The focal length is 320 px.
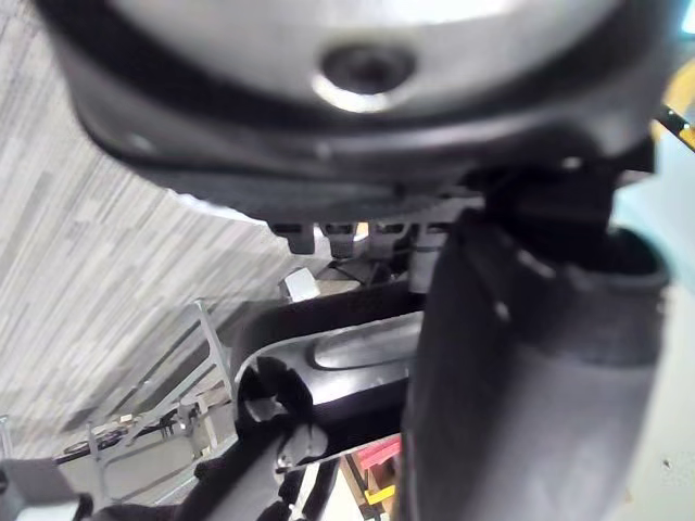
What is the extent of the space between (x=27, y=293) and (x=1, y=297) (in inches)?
2.72

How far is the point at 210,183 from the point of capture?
5.6cm

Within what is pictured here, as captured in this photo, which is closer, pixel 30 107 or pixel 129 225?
pixel 30 107

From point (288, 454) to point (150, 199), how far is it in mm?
1131

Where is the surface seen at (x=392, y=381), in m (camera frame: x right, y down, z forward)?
(0.022, 0.073, 0.230)

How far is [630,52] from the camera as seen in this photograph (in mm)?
37

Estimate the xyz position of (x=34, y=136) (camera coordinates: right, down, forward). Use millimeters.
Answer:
(-744, -326, 717)

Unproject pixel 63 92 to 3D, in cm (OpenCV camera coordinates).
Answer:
(-64.1, -40.2, 68.0)

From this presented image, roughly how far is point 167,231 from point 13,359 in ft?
3.168

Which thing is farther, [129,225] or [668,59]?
[129,225]

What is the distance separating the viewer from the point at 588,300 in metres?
0.041

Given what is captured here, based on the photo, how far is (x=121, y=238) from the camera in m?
1.132

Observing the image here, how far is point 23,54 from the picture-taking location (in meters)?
0.583

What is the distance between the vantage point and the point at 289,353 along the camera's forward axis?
0.211 m

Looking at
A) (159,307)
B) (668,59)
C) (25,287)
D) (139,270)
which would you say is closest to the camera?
(668,59)

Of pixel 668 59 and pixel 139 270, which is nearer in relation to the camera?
pixel 668 59

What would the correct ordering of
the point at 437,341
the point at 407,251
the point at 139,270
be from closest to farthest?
the point at 437,341, the point at 407,251, the point at 139,270

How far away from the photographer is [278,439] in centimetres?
20.2

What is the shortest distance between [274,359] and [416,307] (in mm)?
103

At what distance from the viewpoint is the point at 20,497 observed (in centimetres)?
18.1

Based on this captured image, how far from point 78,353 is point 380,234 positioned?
2.177 meters

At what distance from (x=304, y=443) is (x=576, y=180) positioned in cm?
21.7

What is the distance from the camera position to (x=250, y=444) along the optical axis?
0.195 m
